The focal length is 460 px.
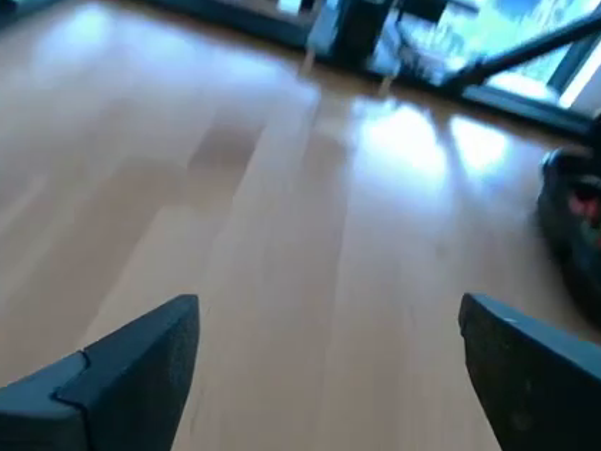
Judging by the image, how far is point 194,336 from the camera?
0.102 meters

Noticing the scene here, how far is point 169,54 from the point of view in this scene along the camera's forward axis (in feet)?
1.712

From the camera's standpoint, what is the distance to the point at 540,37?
0.595 metres

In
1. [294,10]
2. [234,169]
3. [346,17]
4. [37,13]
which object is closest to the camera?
[234,169]

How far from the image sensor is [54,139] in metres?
0.363

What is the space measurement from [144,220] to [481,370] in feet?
0.912

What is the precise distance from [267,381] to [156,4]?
557mm

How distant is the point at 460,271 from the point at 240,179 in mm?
195

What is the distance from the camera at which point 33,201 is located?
0.309 metres

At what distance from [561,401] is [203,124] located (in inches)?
16.06

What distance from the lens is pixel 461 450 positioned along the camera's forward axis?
0.261 m

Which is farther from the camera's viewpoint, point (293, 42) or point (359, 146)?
point (293, 42)

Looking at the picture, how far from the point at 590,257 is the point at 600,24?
34.9 cm

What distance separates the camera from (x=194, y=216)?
34.2cm

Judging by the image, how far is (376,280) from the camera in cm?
34.3

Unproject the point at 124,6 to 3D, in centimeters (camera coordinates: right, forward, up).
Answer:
(-22.6, 59.0, 28.1)

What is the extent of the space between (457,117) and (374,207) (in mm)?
274

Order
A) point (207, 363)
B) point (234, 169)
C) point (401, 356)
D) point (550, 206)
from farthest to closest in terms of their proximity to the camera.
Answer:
1. point (550, 206)
2. point (234, 169)
3. point (401, 356)
4. point (207, 363)

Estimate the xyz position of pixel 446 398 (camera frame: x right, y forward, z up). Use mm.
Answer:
(89, 283, -107)

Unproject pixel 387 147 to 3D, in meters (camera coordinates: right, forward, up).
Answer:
(0.092, 0.498, 0.083)

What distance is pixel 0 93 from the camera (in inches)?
15.23

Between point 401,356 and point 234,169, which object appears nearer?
point 401,356

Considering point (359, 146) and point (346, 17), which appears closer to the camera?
point (359, 146)
